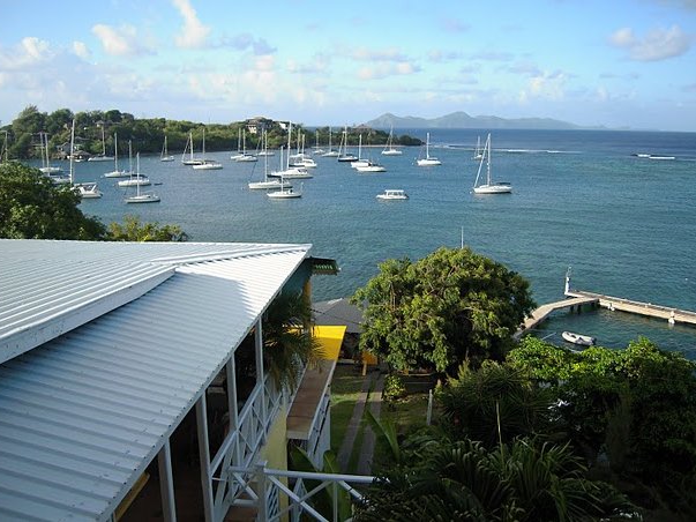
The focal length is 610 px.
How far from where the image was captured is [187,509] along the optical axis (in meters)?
8.06

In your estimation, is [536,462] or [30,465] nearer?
[30,465]

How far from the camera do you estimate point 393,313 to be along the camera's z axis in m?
20.8

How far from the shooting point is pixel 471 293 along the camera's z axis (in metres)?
20.5

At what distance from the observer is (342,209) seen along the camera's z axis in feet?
216

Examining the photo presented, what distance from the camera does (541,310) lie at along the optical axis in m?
33.4

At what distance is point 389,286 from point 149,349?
15362mm

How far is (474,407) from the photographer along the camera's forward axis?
9179mm

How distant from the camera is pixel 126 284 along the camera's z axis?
768 centimetres

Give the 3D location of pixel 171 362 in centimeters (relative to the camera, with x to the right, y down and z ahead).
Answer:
(-174, 100, 607)

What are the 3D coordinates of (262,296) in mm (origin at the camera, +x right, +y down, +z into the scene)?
(-1202, 496, 8646)

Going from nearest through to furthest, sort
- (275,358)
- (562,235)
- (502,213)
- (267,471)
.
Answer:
1. (267,471)
2. (275,358)
3. (562,235)
4. (502,213)

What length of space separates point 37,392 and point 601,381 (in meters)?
10.1

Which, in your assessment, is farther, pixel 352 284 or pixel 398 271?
pixel 352 284

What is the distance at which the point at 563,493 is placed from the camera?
502 centimetres

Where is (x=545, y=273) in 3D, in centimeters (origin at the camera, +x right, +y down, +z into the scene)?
(1335, 82, 4147)

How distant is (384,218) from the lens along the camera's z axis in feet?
198

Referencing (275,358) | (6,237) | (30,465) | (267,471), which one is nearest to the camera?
(30,465)

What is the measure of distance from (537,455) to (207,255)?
6827 millimetres

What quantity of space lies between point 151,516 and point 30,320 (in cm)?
336

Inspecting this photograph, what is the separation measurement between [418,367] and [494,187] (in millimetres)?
58399

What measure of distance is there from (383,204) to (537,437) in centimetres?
6195
